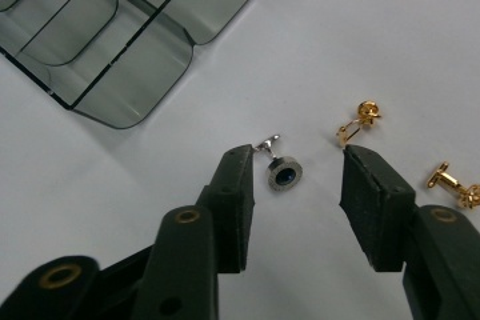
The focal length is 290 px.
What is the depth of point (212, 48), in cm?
16.8
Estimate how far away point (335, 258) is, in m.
0.142
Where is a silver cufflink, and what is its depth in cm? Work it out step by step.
Pixel: (283, 170)
Edges: (264, 142), (291, 186)
Size in pixels = sqrt((291 - 264)**2 + (186 - 142)**2) = 52 px
Physical size ~ 2.8 cm
Depth = focal length * physical size / size in pixels = 290 * 2.8 / 52 = 15.6 cm
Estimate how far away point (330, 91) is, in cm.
15.9
